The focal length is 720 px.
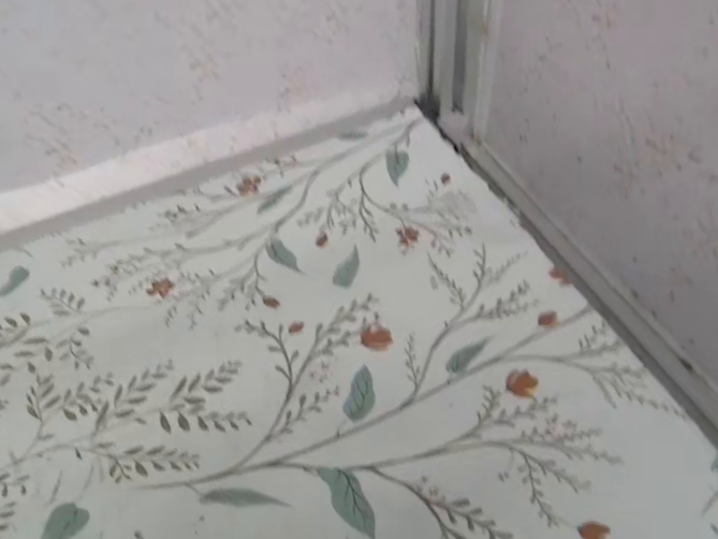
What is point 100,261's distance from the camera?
1.384 ft

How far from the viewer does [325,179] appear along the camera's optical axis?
0.463m

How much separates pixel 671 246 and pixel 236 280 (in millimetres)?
234

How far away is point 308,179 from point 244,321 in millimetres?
115

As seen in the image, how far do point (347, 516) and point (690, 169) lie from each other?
0.758ft

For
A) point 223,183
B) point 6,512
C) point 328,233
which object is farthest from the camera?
point 223,183

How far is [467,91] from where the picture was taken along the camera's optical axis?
0.540 m

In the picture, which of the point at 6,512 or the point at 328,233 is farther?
the point at 328,233

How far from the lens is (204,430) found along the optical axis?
33.6cm

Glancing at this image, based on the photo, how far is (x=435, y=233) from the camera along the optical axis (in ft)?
1.386

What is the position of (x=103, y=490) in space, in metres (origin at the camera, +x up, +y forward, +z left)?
(-0.095, 0.314, 0.119)

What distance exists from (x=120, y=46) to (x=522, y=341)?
0.969 feet

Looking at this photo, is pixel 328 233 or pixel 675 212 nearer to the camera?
pixel 675 212

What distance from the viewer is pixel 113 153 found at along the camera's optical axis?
493mm

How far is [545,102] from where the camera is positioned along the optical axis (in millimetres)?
474

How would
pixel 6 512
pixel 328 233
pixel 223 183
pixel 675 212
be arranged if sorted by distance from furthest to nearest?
1. pixel 223 183
2. pixel 328 233
3. pixel 675 212
4. pixel 6 512

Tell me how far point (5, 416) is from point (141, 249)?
0.124m

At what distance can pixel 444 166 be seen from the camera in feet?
1.520

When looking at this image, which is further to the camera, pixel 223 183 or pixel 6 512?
pixel 223 183

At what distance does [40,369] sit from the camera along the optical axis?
14.39 inches

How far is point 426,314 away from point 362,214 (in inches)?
3.35

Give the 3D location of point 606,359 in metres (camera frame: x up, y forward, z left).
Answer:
(-0.042, 0.351, -0.116)

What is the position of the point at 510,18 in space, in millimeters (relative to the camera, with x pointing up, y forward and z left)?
(141, 487, -92)
